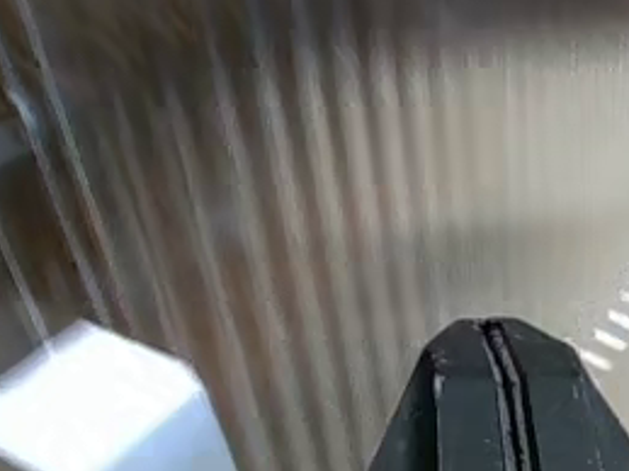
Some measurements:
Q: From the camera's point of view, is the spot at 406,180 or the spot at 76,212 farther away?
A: The spot at 406,180
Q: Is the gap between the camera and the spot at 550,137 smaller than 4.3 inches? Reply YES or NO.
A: NO
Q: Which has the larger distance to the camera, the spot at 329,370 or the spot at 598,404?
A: The spot at 329,370
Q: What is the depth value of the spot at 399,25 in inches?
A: 5.9 inches
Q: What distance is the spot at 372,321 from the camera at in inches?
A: 6.1 inches
